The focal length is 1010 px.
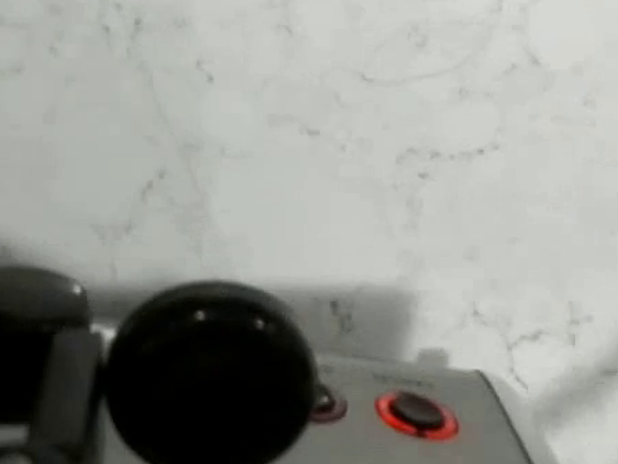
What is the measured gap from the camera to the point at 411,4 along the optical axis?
9.44 inches

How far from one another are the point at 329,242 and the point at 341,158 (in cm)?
2.2

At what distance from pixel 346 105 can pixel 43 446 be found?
0.145 m

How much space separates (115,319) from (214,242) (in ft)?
0.107

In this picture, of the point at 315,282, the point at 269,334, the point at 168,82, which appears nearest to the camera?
the point at 269,334

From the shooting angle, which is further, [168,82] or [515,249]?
[515,249]

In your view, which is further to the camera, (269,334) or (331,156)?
(331,156)

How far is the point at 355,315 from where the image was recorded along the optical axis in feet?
0.864

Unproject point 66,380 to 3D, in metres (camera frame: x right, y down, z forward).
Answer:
(-0.033, 0.020, 0.135)

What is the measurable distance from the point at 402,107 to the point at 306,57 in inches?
1.03

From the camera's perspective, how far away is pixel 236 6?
0.234 metres

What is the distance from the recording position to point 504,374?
0.902ft

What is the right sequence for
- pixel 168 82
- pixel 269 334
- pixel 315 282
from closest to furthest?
pixel 269 334
pixel 168 82
pixel 315 282

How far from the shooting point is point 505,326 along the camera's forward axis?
0.271 meters

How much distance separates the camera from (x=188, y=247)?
25.1cm

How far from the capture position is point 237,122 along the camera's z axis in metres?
0.243

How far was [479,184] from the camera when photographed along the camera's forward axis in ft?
0.842

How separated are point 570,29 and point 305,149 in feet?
0.220

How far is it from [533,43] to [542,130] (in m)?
0.021

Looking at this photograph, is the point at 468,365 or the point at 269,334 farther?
the point at 468,365

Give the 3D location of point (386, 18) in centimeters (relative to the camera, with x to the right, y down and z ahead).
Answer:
(1.7, -4.9, 24.0)

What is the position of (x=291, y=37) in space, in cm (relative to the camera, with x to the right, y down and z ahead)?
(-0.4, -4.5, 23.8)

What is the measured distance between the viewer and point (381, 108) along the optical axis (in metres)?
0.247
